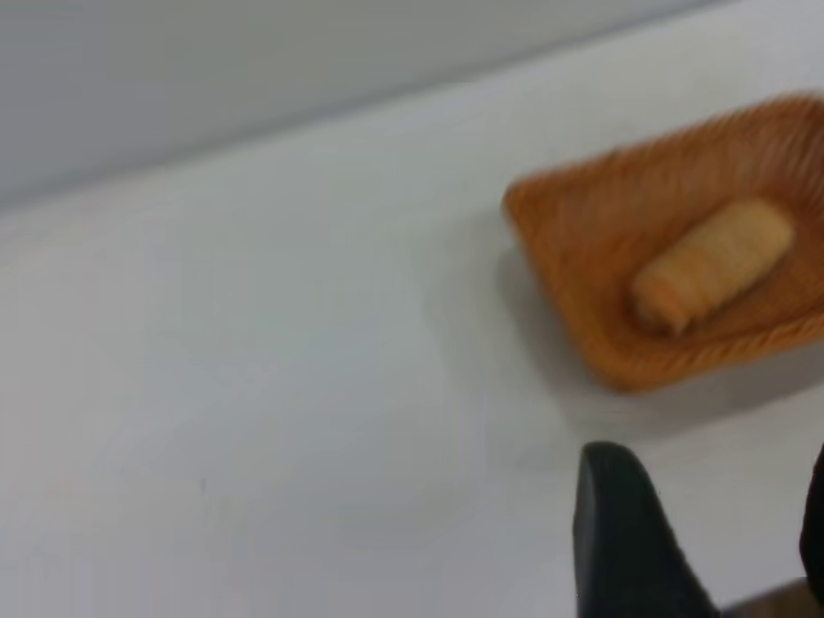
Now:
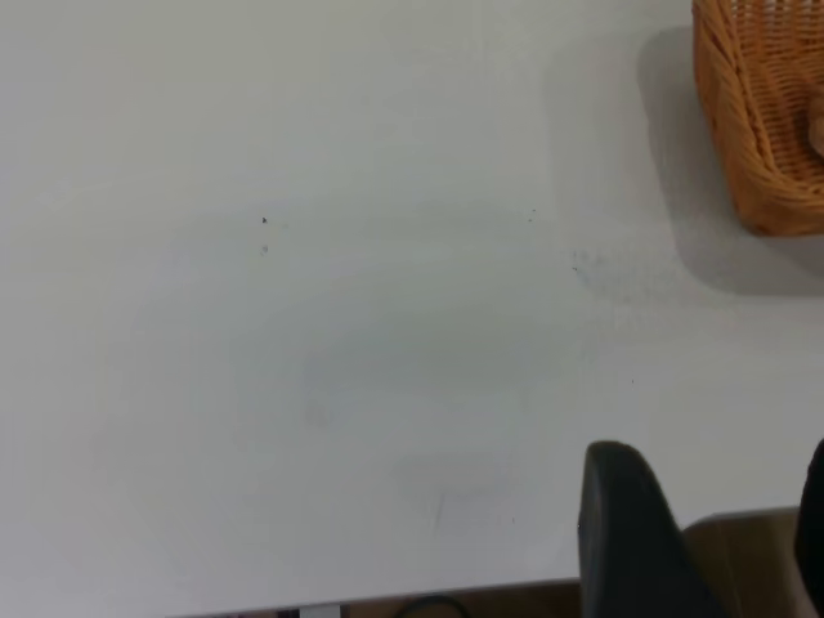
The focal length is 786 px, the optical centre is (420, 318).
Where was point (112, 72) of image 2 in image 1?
[63, 370]
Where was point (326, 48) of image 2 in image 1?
[243, 310]
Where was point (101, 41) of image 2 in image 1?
[48, 346]
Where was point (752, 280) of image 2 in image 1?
[627, 425]
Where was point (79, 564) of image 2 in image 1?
out of view
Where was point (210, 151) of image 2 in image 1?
[160, 419]
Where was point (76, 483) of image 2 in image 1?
out of view
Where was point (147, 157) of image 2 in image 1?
[106, 437]
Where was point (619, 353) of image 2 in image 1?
[539, 512]
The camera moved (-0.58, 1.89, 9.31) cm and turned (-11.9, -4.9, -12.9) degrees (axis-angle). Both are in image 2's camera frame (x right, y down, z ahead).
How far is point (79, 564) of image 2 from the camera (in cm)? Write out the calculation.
In image 1: out of view, so can't triangulate
Depth ≈ 39.7 cm
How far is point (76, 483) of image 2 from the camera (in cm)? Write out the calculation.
In image 1: out of view, so can't triangulate
Depth ≈ 41.2 cm
